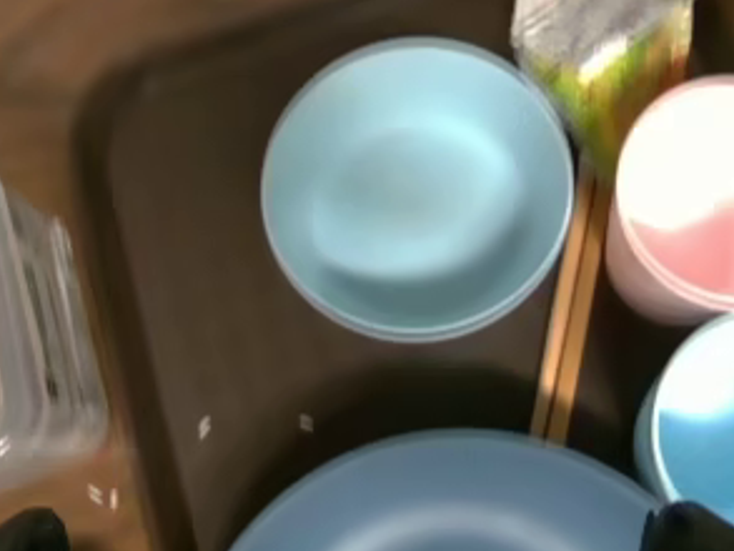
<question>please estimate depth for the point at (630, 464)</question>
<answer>Estimated at 323 millimetres.</answer>
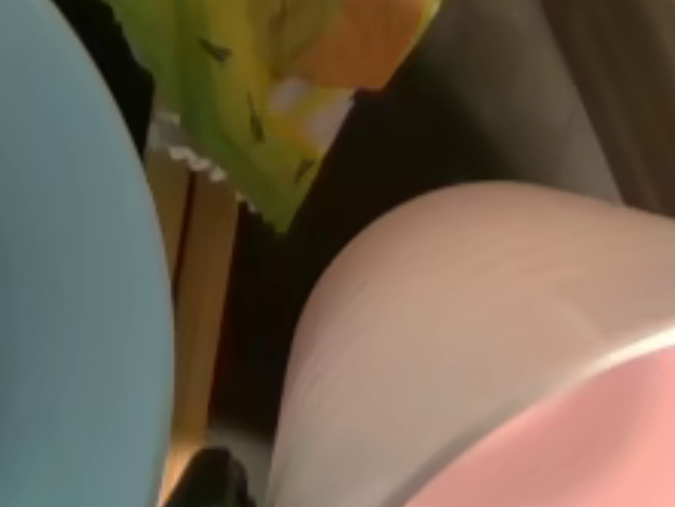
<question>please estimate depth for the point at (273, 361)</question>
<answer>Estimated at 156 millimetres.</answer>
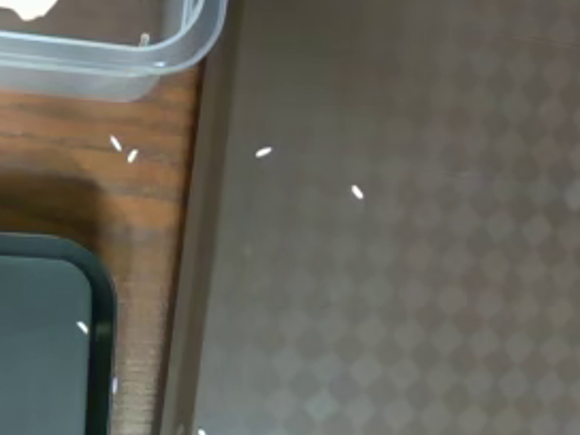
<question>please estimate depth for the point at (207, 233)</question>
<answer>Estimated at 292 millimetres.</answer>
